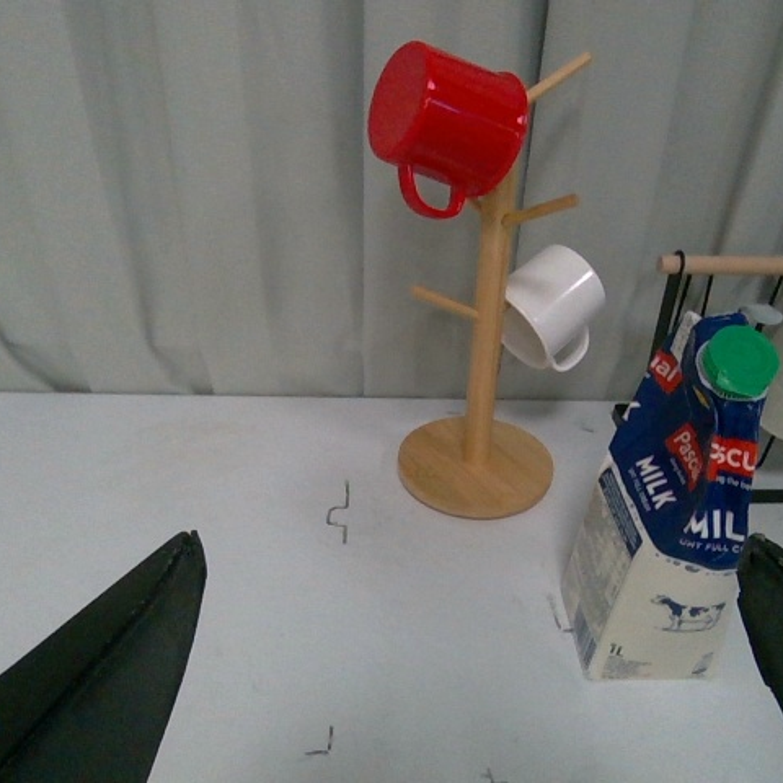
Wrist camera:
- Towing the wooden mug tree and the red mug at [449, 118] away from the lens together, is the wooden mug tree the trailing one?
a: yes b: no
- b: no
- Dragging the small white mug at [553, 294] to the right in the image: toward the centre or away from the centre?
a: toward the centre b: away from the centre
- b: away from the centre
